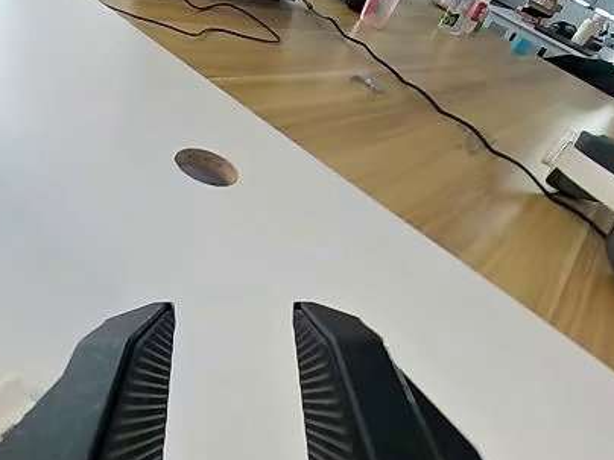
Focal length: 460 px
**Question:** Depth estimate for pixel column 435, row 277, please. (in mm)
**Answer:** 351 mm

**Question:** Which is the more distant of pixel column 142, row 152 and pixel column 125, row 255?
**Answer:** pixel column 142, row 152

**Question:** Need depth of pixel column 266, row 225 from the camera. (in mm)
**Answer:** 312 mm

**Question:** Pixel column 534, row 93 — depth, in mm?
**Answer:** 1094 mm

